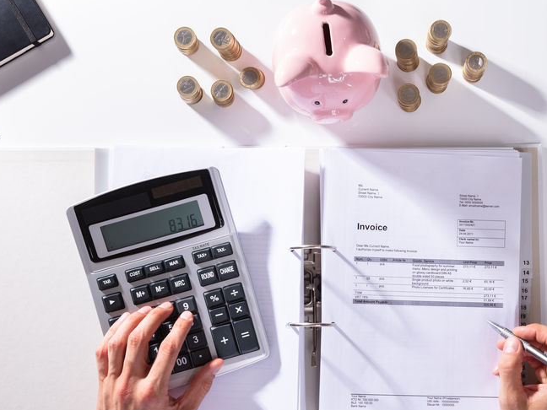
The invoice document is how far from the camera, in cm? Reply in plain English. About 63.8cm.
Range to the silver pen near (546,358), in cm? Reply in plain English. Roughly 58.8cm.
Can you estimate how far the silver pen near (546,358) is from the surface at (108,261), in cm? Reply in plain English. It comes to 45.1cm.
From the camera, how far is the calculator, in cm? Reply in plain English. Roughly 60.1cm from the viewpoint.
